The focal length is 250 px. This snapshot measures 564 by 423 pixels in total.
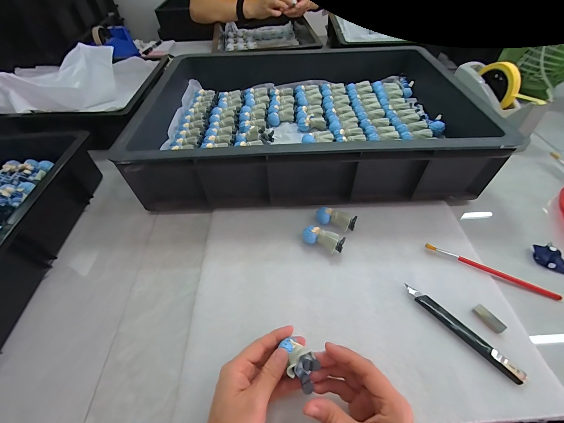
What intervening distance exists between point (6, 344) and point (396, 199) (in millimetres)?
575

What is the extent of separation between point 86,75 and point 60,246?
49.7cm

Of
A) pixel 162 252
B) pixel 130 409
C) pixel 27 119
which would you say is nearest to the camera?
pixel 130 409

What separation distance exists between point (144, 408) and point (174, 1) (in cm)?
215.3

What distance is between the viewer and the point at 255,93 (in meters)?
0.61

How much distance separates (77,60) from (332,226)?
765 mm

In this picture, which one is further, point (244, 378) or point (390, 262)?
point (390, 262)

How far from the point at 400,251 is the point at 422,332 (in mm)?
112

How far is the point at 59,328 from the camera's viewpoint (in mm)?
322

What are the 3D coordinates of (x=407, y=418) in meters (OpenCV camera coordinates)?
(0.104, 0.172, 0.210)

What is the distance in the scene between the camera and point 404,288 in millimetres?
336

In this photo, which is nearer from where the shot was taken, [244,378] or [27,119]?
[244,378]

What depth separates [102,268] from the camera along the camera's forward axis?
37.8 cm

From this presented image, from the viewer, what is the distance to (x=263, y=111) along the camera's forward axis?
0.56m

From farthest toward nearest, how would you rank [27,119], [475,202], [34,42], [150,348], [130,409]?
[34,42]
[27,119]
[475,202]
[150,348]
[130,409]

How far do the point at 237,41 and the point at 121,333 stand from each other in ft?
3.21

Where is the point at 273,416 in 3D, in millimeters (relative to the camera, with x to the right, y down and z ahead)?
(-9, 214, 263)

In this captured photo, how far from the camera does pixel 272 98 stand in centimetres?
59.4

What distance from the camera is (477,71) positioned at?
0.57 meters

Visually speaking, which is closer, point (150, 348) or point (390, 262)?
point (150, 348)

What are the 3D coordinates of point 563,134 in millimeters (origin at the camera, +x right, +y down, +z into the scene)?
(643, -177, 576)

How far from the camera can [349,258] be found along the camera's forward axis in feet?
1.22

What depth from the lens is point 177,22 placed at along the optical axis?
164.5 cm
